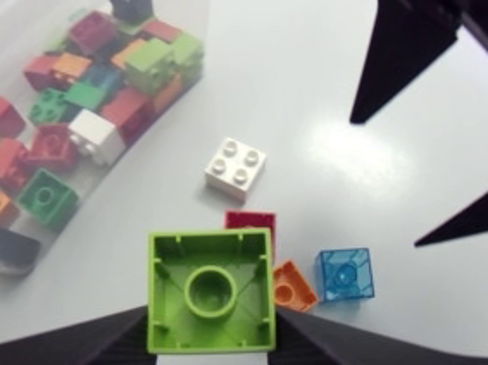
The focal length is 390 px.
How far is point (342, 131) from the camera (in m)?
0.29
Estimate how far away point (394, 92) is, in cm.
18.6
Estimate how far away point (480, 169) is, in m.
0.27
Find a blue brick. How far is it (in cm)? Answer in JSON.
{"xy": [344, 272], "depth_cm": 22.7}
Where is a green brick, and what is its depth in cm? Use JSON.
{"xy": [211, 272], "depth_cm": 9.9}
